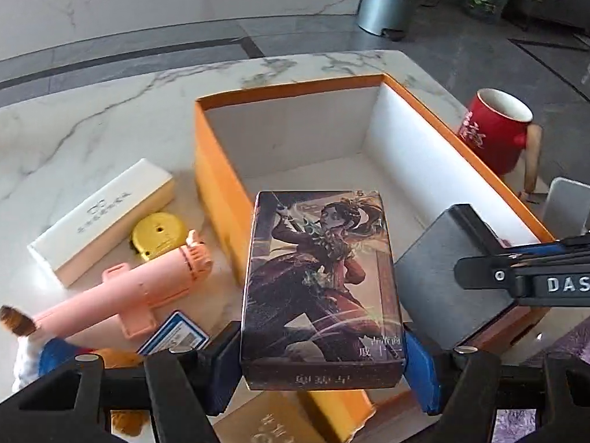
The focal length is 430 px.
Quick one: is the dark case at pixel (323,317) under 10 cm wide?
A: No B: Yes
B

depth of the dark case at pixel (323,317)
A: 13 cm B: 33 cm C: 21 cm D: 53 cm
A

What's the camera depth reading for the red mug at pixel (499,127)?
A: 50 cm B: 158 cm C: 28 cm D: 88 cm
A

